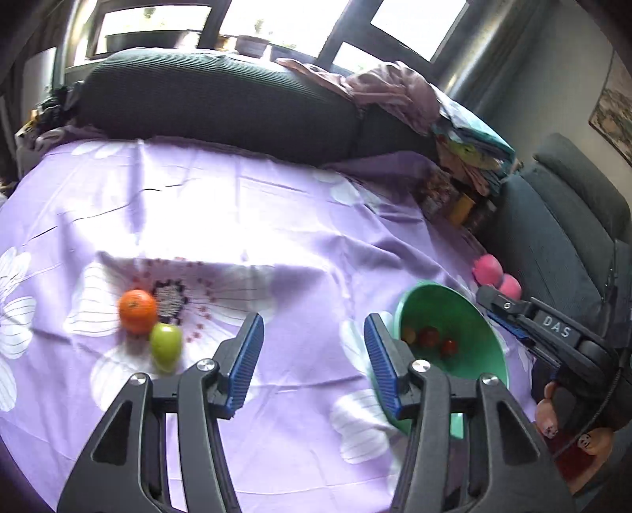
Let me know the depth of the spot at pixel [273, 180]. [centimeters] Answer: 43.6
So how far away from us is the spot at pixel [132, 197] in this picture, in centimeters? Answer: 26.8
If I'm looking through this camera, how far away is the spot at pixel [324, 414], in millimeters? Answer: 200
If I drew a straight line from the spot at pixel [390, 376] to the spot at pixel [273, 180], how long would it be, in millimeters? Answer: 421
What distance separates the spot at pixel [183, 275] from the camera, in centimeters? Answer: 22.3
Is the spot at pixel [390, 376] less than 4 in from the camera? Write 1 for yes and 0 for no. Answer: 1
